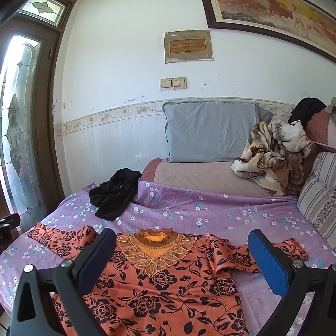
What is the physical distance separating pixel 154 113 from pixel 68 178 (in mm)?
965

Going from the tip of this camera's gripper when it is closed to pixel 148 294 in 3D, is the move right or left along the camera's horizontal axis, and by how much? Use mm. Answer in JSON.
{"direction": "left", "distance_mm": 66}

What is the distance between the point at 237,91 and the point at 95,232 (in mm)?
1091

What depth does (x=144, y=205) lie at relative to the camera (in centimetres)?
79.2

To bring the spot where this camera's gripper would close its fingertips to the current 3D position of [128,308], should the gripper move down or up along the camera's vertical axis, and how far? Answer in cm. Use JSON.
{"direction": "down", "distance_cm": 26.0}

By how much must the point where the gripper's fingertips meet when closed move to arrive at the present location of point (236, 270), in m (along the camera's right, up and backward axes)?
(0.173, -0.232, -0.212)

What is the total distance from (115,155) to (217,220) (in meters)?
0.830

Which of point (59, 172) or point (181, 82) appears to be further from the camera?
point (59, 172)

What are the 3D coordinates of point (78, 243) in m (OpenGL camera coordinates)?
(-0.346, -0.271, -0.475)

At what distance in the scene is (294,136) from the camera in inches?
21.53

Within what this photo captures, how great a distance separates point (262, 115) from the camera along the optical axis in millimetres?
804

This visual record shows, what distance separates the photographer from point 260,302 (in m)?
0.214

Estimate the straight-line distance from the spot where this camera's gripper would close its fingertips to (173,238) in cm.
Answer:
43.3

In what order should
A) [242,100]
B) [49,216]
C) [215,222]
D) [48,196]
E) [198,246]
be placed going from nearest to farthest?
1. [198,246]
2. [215,222]
3. [49,216]
4. [242,100]
5. [48,196]

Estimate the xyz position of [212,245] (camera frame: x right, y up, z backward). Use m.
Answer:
(0.126, -0.220, -0.401)

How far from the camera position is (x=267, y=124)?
801 millimetres

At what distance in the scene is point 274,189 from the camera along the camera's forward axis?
0.640m

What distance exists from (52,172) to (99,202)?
29.02 inches

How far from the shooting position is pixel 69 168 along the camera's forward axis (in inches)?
48.27

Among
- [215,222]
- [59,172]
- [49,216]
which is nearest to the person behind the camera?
[215,222]

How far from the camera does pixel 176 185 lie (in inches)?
29.75

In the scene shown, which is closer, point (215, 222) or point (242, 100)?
point (215, 222)

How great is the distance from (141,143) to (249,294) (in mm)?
1001

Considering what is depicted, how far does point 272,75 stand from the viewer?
78.9 cm

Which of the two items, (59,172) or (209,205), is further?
(59,172)

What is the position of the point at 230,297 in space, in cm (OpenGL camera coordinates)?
(13.5, -28.8, -24.6)

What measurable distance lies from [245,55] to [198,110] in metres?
0.589
